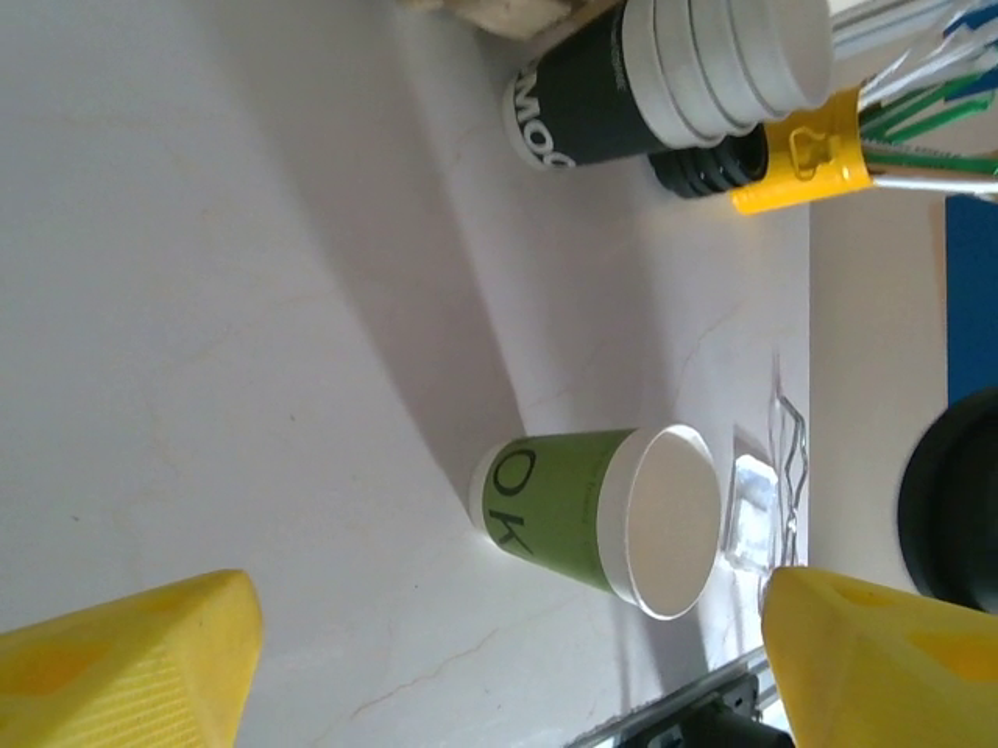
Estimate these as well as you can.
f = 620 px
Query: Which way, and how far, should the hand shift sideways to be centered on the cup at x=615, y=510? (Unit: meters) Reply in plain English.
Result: The lateral move that lines the hand up with the cup at x=615, y=510 is 0.045 m right.
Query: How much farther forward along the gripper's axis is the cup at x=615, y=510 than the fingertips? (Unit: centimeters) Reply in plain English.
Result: Counting only the direction the gripper points, the cup at x=615, y=510 is ahead of the jaw tips by 13.6 cm.
